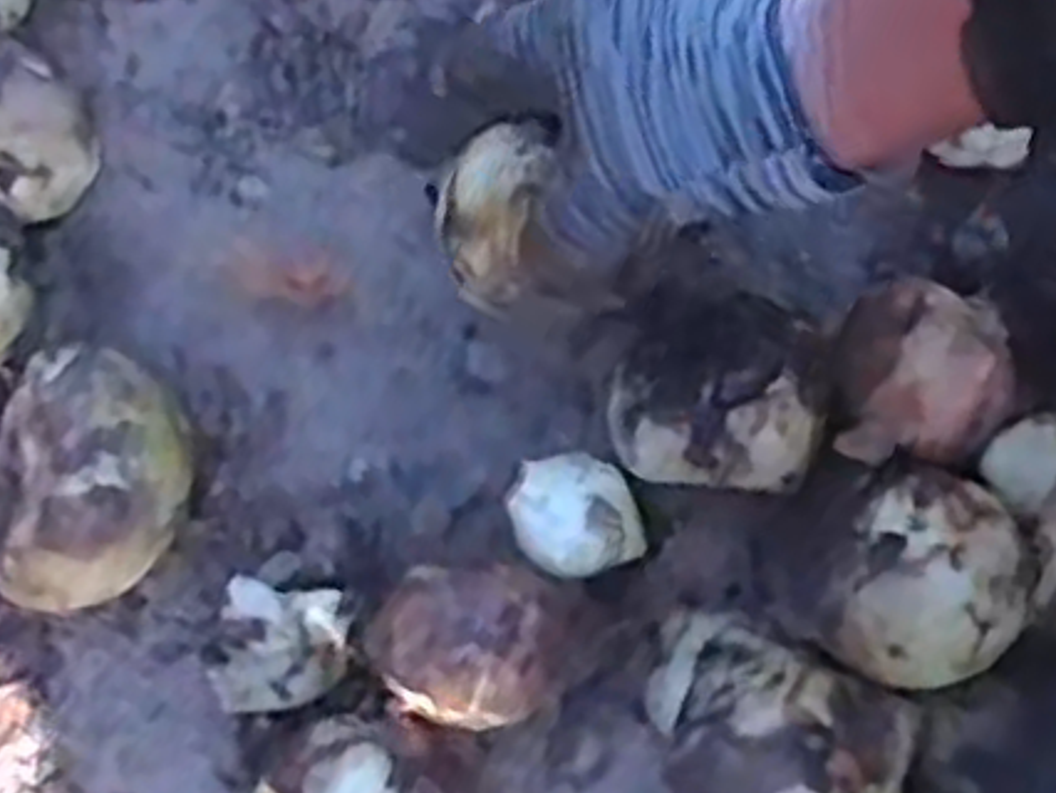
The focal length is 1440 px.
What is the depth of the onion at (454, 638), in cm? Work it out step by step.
Endpoints: (365, 652), (566, 652)
Real size: about 5.9 cm
Size in the image = 566 - 365 = 201 px
Distance = focal length * real size / size in the image = 1440 * 5.9 / 201 = 42.3 cm
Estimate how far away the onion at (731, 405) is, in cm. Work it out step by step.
Endpoints: (608, 390), (828, 390)
Real size: about 7.0 cm
Size in the image = 828 - 608 = 220 px
Distance = focal length * real size / size in the image = 1440 * 7.0 / 220 = 45.8 cm
